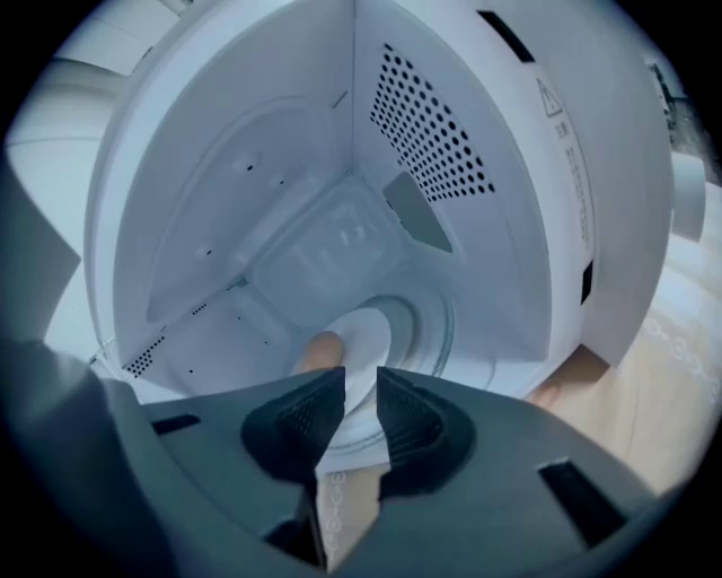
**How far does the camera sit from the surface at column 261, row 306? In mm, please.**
Depth: 290 mm.

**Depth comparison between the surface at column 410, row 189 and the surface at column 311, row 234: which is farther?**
It would be the surface at column 311, row 234.

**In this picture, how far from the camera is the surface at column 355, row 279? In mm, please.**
About 288 mm.

